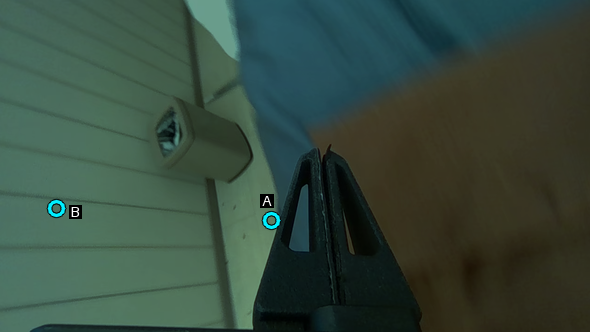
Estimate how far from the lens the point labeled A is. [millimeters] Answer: 1013 millimetres.
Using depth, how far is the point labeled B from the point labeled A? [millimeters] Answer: 581 millimetres.
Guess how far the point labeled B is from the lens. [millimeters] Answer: 737 millimetres.
